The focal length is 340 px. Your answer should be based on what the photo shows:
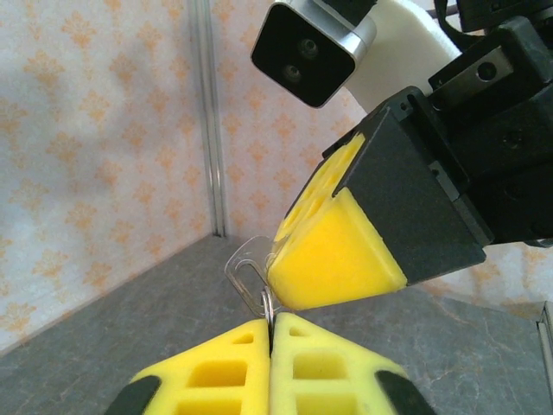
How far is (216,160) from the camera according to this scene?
2.843 feet

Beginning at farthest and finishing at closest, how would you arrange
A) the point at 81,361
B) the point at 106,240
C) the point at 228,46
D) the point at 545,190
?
the point at 228,46, the point at 106,240, the point at 81,361, the point at 545,190

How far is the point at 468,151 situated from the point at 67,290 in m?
0.68

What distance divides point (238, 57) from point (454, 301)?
0.66 m

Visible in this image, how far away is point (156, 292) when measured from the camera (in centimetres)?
66.0

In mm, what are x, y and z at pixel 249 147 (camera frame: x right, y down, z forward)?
(-56, -147, 824)

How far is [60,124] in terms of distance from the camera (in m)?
0.56

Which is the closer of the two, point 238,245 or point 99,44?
point 99,44

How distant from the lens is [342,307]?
602 mm

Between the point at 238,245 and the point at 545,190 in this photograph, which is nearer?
the point at 545,190

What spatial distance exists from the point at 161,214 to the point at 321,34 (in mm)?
709

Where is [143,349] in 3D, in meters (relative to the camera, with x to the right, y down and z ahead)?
(-0.198, 0.218, 0.521)

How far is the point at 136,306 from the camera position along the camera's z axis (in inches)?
24.44

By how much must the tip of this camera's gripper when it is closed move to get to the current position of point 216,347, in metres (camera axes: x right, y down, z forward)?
(-0.013, -0.005, -0.020)

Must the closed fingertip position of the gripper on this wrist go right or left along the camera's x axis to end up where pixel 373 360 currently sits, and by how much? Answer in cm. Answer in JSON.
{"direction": "right", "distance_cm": 1.9}

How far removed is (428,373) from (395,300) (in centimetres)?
16.6

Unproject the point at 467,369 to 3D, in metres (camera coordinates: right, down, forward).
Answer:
(0.270, 0.224, 0.467)

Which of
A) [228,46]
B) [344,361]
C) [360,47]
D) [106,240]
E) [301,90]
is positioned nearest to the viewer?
[344,361]

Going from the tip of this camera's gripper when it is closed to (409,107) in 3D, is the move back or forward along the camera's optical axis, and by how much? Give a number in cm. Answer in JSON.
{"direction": "forward", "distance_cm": 2.8}

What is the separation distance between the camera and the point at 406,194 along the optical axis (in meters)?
0.11

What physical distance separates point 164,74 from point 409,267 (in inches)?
29.22

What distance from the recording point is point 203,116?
83.0 centimetres

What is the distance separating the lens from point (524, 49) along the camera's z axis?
9.9 centimetres

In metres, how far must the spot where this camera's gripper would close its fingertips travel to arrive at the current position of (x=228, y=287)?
0.59

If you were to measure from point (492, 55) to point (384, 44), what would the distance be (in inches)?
1.80

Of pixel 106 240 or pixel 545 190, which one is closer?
pixel 545 190

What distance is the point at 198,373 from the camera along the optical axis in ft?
0.22
